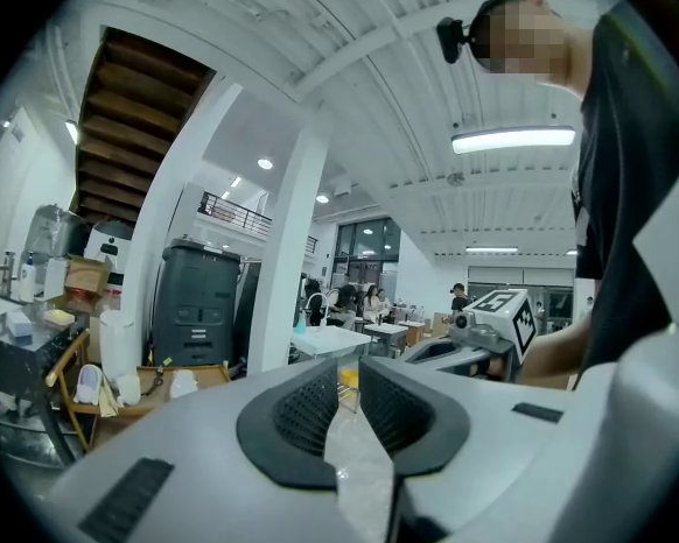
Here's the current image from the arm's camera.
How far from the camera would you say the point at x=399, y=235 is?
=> 246.4 in.
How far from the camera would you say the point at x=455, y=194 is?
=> 93.1 in.
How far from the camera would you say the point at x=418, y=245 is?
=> 168.8 in.
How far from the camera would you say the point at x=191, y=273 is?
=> 39.5 in.
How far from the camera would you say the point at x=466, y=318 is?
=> 7.4 in.
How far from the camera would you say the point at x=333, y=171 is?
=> 159.5 in.
